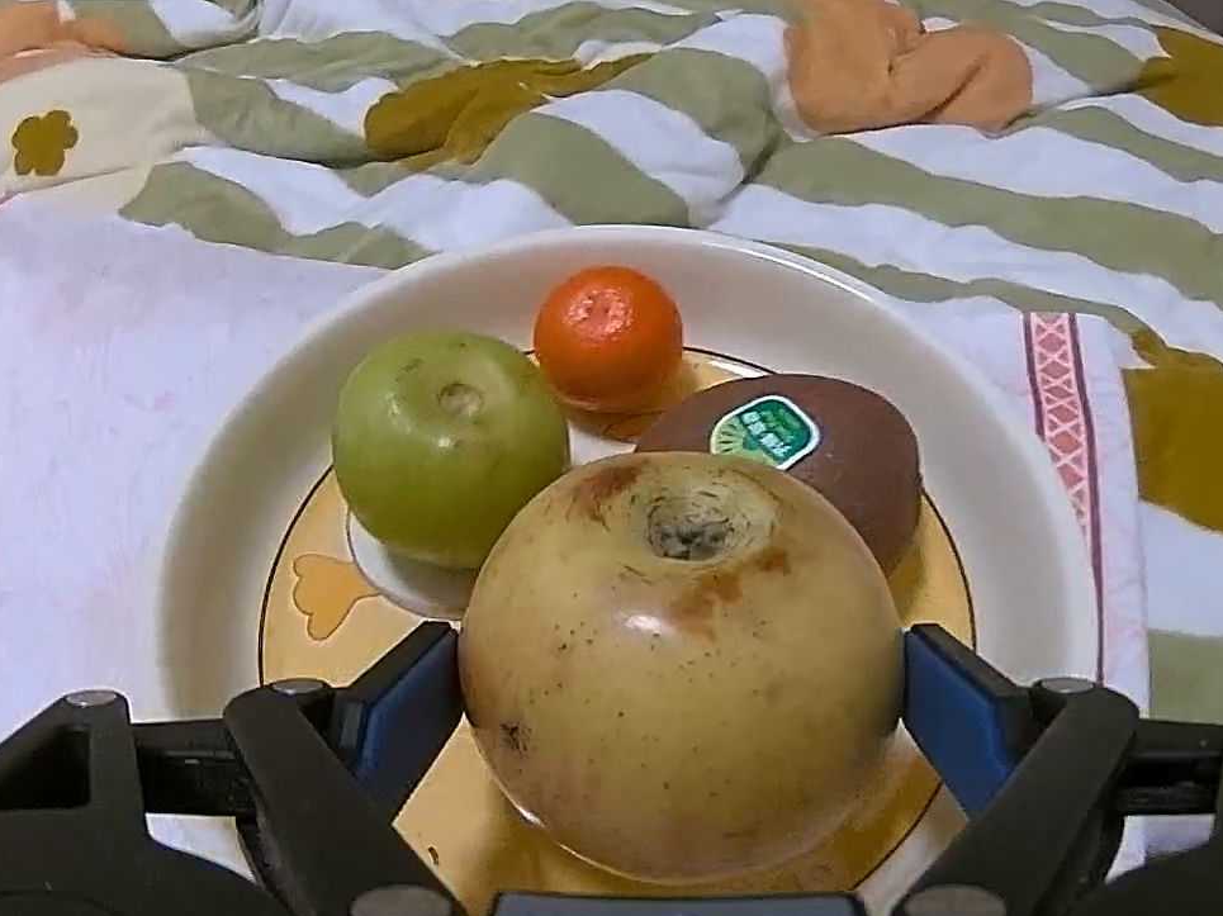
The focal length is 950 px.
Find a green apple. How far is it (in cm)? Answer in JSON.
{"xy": [446, 431], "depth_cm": 18.4}
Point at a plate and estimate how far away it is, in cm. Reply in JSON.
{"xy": [270, 585], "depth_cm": 20.4}
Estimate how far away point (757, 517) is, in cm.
12.4
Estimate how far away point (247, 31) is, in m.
0.808
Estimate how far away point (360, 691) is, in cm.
10.8
